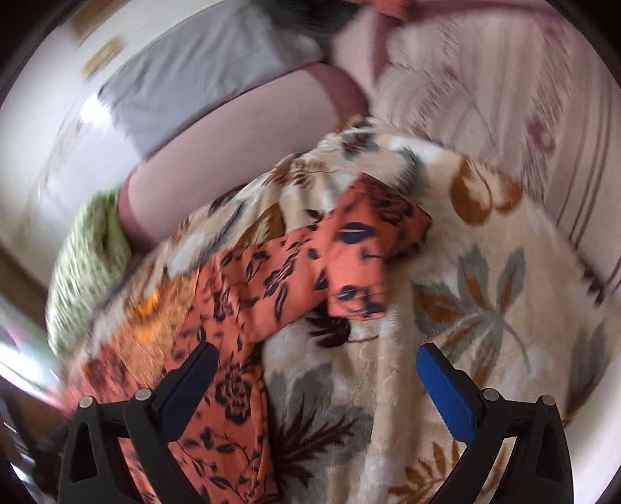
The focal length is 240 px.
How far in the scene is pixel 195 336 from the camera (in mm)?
318

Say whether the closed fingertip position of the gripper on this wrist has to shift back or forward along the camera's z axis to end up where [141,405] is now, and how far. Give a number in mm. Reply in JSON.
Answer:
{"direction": "back", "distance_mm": 73}

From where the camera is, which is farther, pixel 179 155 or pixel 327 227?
pixel 179 155

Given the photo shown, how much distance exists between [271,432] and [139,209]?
65.6 centimetres

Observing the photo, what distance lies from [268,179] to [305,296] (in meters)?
0.323

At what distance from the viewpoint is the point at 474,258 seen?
232 mm

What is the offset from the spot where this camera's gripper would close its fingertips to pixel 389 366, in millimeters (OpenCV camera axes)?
(63, 45, 57)

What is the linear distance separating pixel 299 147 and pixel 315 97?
15.2 centimetres

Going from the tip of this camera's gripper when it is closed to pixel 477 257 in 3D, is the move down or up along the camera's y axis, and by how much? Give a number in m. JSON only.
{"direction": "up", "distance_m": 0.054}

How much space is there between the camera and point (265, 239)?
39.1cm

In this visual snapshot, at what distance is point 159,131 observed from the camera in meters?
0.502

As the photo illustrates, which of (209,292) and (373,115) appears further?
(373,115)

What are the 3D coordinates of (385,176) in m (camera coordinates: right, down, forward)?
(0.120, -0.162, 0.368)

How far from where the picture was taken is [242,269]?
344 millimetres

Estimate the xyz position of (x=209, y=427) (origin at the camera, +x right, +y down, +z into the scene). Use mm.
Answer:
(-124, 182, 216)

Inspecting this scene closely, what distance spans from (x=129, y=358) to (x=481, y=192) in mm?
672

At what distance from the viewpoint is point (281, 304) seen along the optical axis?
0.266 m

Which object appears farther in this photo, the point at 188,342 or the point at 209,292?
the point at 209,292

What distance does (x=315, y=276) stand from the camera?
26.5 cm

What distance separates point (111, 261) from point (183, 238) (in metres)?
0.238

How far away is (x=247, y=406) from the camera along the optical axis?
0.222 metres

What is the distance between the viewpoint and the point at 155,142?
1.700ft

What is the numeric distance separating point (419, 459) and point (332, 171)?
459 mm

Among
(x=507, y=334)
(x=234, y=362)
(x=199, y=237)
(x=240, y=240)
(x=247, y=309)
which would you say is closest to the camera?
(x=507, y=334)

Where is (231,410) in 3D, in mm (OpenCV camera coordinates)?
(-94, 156, 224)

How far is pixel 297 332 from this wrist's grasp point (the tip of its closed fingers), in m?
0.123

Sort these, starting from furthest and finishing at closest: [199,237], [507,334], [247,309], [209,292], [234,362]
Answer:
[199,237], [209,292], [247,309], [234,362], [507,334]
